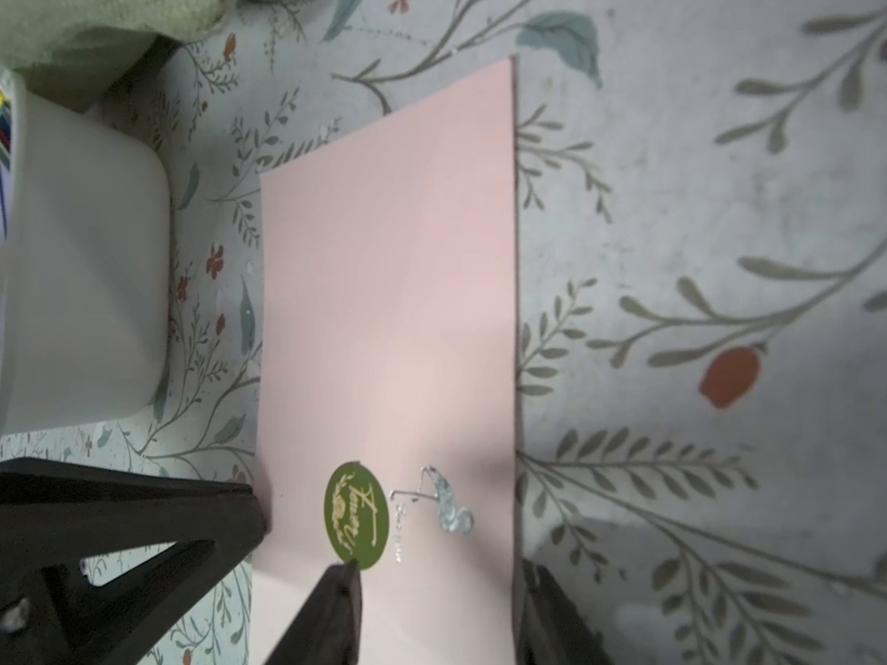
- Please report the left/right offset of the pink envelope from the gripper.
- 1.5 cm left
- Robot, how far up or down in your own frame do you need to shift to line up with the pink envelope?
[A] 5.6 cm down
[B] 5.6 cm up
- [B]
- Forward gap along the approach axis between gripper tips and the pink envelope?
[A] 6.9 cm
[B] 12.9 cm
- [A]
